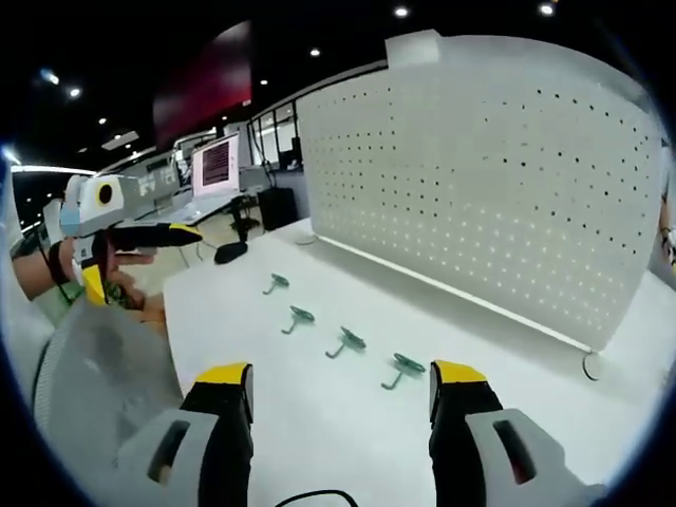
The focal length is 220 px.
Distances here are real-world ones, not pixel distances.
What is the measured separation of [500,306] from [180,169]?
6.631 m

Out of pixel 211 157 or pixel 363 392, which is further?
pixel 211 157

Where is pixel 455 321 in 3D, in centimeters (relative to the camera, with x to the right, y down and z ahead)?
(17.0, 9.0, 29.3)

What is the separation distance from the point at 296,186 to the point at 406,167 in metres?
2.349

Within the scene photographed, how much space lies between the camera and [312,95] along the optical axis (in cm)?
39.1

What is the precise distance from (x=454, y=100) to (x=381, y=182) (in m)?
0.195

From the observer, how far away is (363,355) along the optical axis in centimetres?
26.5

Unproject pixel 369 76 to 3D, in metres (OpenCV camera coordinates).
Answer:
(0.047, -0.315, 0.282)

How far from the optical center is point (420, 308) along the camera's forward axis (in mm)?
327

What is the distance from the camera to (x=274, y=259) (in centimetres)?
51.4

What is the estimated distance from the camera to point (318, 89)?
3.628 metres

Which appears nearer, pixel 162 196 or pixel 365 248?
pixel 365 248

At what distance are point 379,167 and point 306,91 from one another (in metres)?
5.048

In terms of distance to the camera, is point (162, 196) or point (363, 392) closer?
point (363, 392)

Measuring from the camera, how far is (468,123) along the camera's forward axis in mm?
218

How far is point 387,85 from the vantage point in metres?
0.270

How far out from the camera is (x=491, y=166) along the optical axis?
0.224 metres
